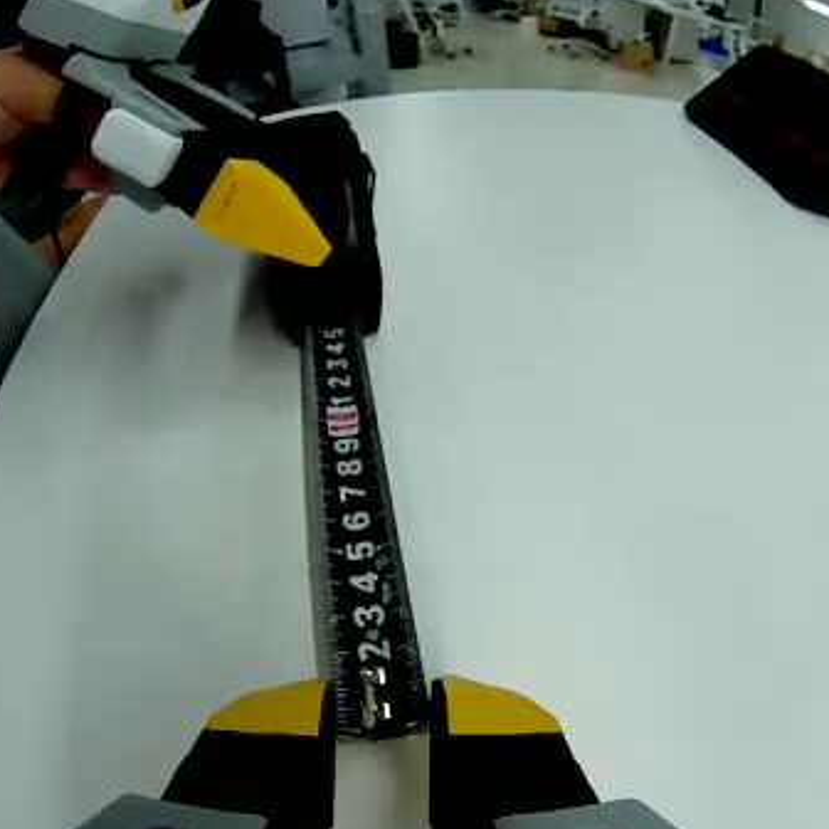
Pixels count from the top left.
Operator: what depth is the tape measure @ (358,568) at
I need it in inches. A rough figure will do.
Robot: The tape measure @ (358,568) sits about 5in away.
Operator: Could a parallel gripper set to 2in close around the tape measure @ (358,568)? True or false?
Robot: true
